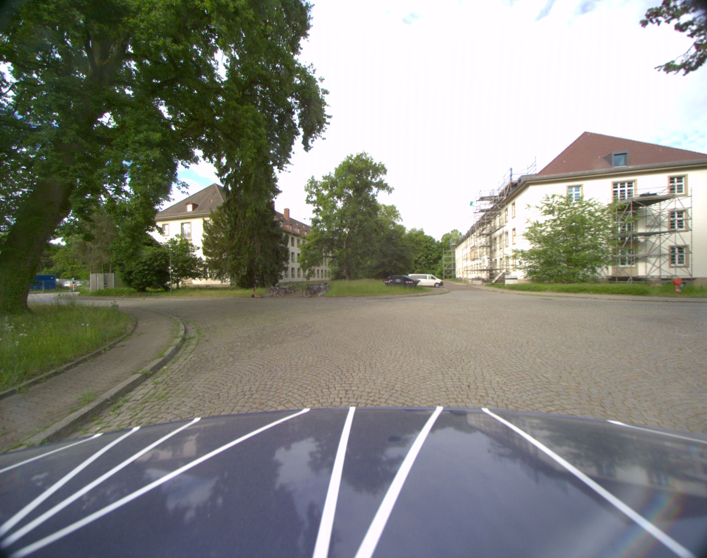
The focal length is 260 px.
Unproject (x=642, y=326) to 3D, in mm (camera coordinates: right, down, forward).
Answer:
(8819, 1452, 7923)

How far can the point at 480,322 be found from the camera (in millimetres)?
8875

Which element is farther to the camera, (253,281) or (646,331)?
(253,281)

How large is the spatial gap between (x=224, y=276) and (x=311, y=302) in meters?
15.1

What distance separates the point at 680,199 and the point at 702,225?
3156mm

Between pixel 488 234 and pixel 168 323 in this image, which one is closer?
pixel 168 323

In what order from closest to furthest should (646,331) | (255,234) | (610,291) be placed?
(646,331) → (610,291) → (255,234)

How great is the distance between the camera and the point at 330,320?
10145mm

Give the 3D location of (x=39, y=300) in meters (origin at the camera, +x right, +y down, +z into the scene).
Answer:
(-17.25, 1.19, 14.11)

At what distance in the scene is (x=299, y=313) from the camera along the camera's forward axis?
40.6 ft

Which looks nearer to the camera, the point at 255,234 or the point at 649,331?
the point at 649,331

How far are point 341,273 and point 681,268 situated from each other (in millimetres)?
44432

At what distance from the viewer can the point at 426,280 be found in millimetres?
38087

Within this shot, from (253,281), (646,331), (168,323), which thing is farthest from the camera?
(253,281)

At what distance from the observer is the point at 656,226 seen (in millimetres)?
26104

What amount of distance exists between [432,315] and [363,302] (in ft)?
21.4

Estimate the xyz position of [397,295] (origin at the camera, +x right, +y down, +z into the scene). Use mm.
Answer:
(3716, 1423, 21852)

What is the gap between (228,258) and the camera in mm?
27648

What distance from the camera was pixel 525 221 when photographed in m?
30.7

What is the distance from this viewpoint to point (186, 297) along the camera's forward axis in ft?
81.4

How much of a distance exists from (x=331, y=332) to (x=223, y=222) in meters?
27.0

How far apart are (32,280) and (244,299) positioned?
40.9 feet

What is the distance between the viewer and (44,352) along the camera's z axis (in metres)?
5.07
